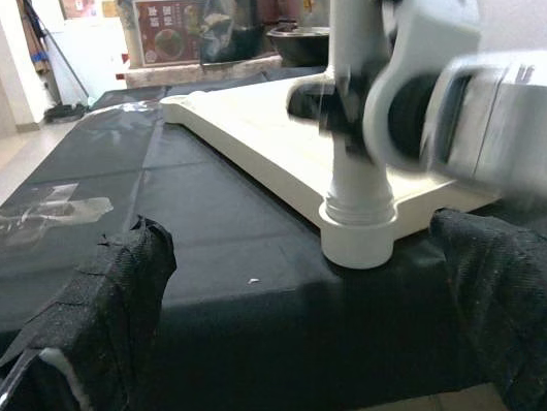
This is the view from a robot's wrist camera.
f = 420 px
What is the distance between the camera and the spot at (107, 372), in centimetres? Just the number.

7.0

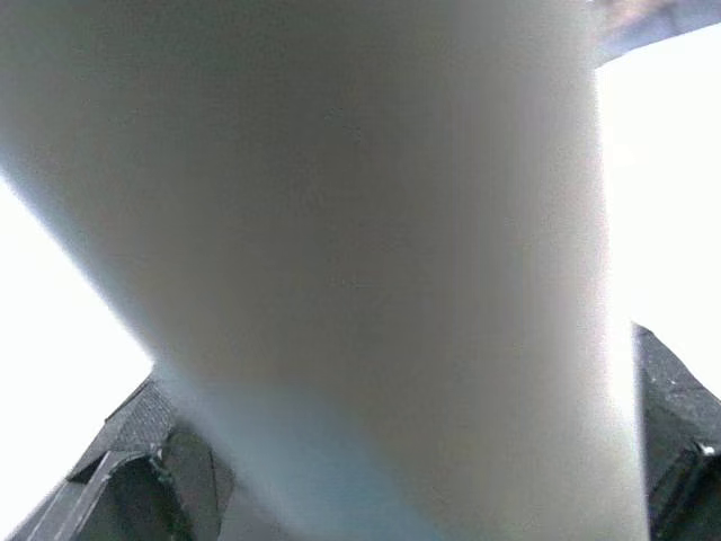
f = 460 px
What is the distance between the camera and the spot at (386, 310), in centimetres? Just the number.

5.1

